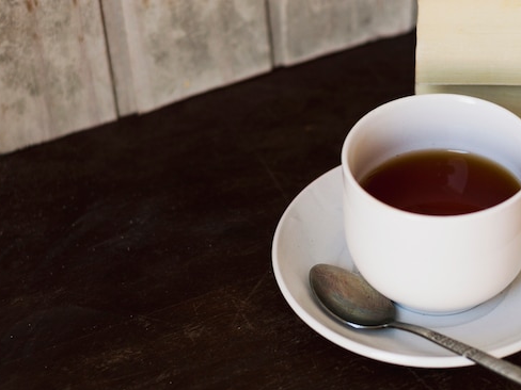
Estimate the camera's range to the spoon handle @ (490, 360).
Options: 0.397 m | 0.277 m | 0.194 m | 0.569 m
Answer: 0.569 m
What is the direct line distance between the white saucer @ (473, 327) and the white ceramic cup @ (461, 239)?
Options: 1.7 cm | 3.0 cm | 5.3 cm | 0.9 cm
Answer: 5.3 cm
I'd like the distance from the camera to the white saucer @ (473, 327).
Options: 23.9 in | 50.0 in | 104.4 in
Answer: 23.9 in
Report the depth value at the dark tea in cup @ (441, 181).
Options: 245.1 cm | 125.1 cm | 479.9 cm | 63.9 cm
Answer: 63.9 cm
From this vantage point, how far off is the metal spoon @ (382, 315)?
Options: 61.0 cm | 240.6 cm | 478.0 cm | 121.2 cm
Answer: 61.0 cm
